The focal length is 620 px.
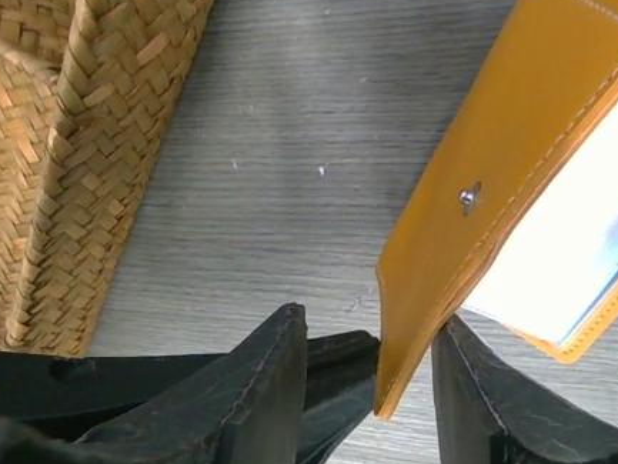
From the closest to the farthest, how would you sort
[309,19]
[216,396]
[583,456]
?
[583,456] → [216,396] → [309,19]

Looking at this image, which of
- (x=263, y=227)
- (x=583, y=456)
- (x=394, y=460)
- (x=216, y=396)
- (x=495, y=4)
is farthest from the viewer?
(x=394, y=460)

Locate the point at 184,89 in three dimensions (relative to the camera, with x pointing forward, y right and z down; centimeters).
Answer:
(23.1, -4.4, -5.1)

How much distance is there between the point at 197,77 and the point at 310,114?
0.044 metres

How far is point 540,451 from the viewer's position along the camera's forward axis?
0.062m

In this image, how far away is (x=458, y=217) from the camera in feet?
0.463

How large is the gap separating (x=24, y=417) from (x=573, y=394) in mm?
182

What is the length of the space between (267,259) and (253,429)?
163 mm

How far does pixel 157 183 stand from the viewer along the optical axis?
25.5 centimetres

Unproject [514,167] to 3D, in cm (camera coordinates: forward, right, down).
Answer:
(12.2, 4.2, -1.3)

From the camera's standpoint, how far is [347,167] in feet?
0.716

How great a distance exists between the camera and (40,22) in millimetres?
190

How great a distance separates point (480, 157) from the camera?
0.142 m

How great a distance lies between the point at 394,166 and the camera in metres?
0.211

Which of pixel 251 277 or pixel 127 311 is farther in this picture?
pixel 127 311

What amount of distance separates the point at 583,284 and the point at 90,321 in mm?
210

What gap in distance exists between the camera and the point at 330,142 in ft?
0.710

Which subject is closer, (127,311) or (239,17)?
(239,17)

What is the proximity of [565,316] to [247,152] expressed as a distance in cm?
12.6

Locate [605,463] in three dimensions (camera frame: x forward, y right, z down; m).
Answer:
(0.039, 0.020, 0.016)

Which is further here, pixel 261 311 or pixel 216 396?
pixel 261 311

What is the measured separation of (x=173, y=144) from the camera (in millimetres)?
244
